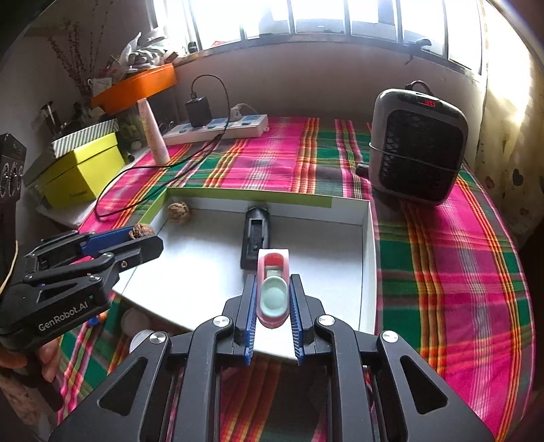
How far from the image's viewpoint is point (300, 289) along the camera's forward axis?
101mm

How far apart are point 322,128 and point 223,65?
34.9 centimetres

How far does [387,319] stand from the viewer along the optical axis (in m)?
0.141

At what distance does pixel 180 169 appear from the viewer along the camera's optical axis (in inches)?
13.64

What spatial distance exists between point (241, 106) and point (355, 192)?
339 mm

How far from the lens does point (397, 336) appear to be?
0.062m

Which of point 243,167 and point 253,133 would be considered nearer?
point 243,167

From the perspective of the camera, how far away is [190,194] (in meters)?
0.242

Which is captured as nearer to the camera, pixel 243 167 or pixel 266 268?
pixel 266 268

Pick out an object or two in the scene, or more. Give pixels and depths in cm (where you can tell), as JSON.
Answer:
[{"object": "grey heater", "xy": [417, 147], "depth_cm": 16.8}, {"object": "yellow box", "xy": [81, 172]}]

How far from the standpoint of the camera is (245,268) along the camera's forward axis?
0.186 m

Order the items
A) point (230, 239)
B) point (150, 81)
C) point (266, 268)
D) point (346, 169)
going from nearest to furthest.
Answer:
point (266, 268)
point (230, 239)
point (346, 169)
point (150, 81)

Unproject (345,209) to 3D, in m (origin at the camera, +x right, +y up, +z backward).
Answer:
(0.074, 0.018, -0.197)

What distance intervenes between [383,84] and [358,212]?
43.1 centimetres

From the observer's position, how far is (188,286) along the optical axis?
0.185 m

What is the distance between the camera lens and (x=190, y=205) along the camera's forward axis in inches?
10.06

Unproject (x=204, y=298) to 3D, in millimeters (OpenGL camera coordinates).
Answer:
(-60, -64, -175)

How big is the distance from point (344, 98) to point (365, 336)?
54.2 centimetres
